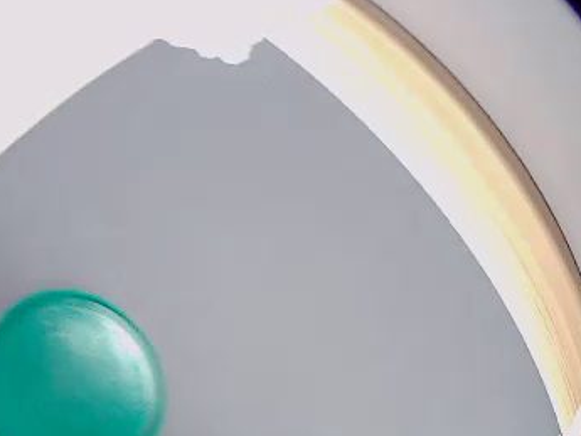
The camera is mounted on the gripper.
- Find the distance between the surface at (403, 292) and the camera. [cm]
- around 22.4 centimeters
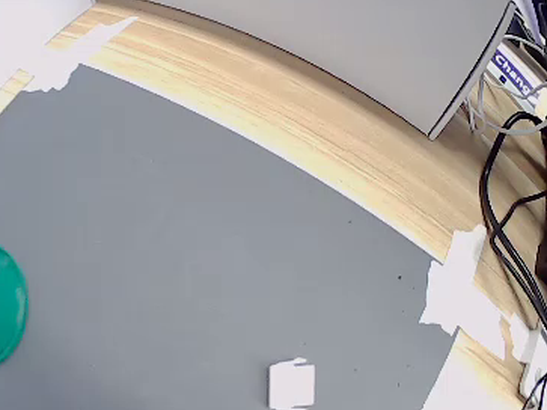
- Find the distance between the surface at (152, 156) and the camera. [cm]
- around 27.7 centimeters
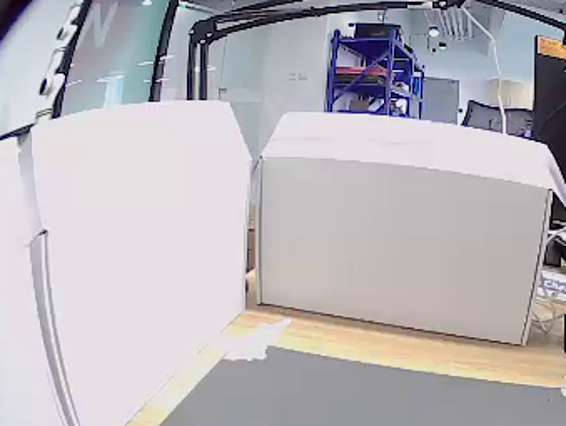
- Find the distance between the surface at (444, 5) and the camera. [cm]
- around 48.5 centimeters
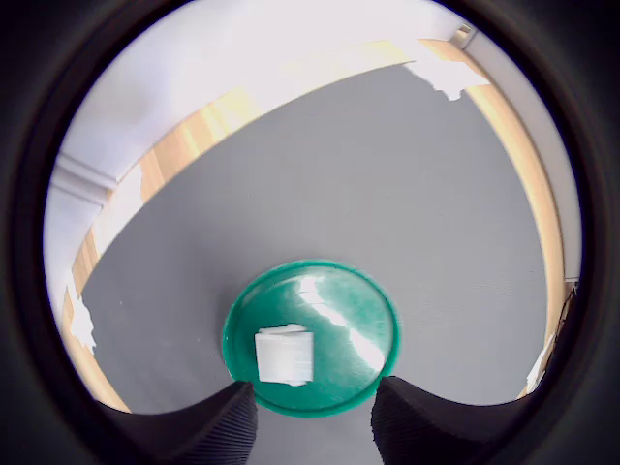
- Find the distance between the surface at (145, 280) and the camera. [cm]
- around 12.2 centimeters
